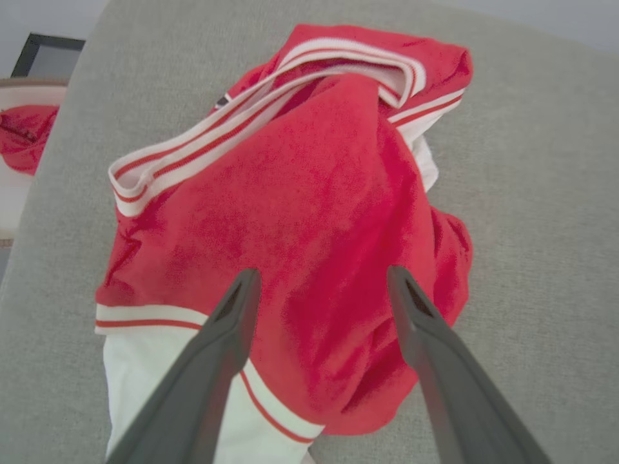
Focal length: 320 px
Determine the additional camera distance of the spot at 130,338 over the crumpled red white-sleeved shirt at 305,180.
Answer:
0.03 metres
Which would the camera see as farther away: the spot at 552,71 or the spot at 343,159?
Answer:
The spot at 552,71
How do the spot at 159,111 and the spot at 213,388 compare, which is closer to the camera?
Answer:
The spot at 213,388
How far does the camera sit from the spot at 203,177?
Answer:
0.16 metres
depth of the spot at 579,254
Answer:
0.21 metres
